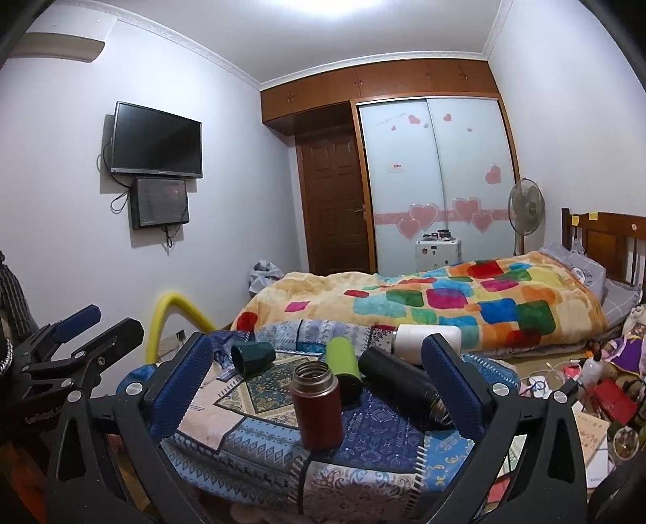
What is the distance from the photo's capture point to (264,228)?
7.952ft

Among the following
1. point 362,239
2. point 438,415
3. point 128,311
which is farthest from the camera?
point 362,239

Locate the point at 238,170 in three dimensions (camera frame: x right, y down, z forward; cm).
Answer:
(-68.4, -86.5, 203.0)

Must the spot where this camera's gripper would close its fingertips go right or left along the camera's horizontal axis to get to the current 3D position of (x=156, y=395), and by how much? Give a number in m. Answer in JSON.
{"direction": "left", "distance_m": 0.058}

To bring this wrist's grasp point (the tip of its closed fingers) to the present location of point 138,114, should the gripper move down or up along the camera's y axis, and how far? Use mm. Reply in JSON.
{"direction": "up", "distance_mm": 911}

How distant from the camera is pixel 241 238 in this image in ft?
6.78

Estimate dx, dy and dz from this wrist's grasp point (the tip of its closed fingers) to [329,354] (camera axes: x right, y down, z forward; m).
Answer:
(0.026, 0.131, 0.335)

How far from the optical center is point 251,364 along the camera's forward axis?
1.577 feet

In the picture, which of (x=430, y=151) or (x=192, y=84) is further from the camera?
(x=430, y=151)

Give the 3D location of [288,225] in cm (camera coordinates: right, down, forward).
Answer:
(-32.1, -49.7, 294.3)

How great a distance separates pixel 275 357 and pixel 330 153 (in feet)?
9.29

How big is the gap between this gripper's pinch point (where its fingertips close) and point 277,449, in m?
0.27

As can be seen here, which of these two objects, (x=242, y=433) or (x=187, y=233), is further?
(x=187, y=233)

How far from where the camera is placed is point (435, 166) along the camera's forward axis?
6.370ft

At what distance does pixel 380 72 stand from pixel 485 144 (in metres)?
1.23

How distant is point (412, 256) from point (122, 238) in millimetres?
2238

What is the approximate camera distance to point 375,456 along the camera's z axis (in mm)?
248

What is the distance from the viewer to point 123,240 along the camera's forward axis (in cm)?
104.2

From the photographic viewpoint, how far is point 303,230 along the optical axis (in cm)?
316.6

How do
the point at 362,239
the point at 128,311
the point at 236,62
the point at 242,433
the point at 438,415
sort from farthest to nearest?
1. the point at 362,239
2. the point at 236,62
3. the point at 128,311
4. the point at 242,433
5. the point at 438,415

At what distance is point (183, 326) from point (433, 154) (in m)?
2.43

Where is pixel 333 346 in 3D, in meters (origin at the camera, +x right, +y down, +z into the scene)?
(0.036, 0.158, 0.486)

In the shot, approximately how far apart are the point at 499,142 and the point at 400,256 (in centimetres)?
152.8

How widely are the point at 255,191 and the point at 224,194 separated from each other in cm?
47.6

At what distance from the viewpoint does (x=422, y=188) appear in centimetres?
203.4

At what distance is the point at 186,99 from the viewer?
4.445 feet

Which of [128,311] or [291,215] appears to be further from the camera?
[291,215]
